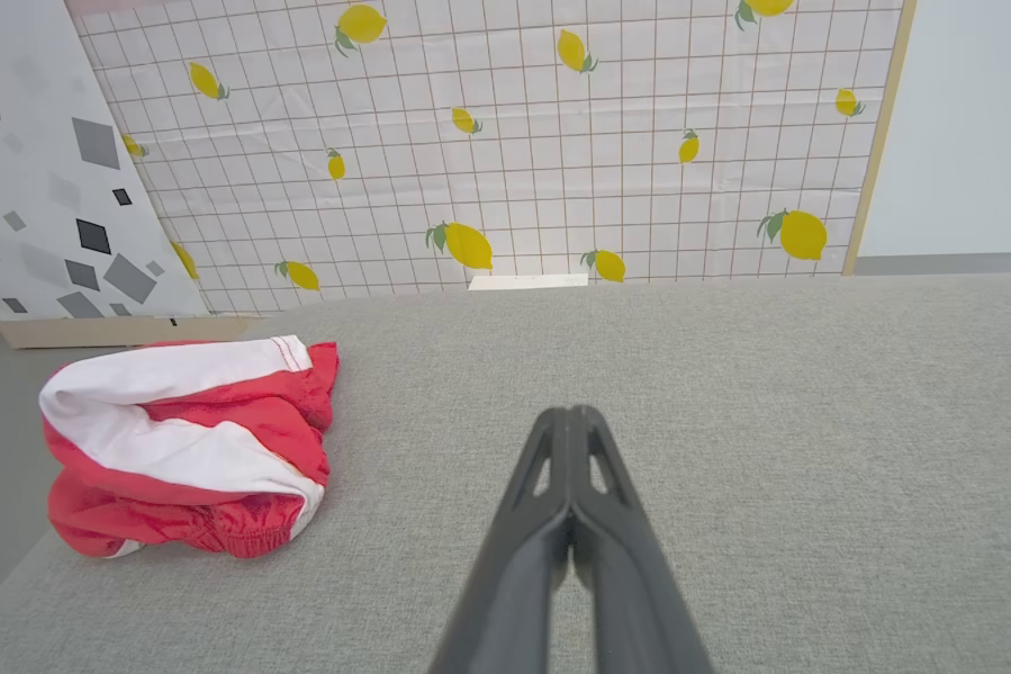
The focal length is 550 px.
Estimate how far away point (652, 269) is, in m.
0.995
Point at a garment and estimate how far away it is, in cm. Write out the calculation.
Position in the image: (187, 423)
Edge pixels: (186, 344), (200, 548)
Size in the image = √((200 - 186)² + (548 - 344)²) = 204 px
Actual size ≈ 10.9 cm
Depth = focal length × actual size / size in the image = 550 × 10.9 / 204 = 29.4 cm
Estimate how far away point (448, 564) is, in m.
0.264
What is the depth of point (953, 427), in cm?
30.0
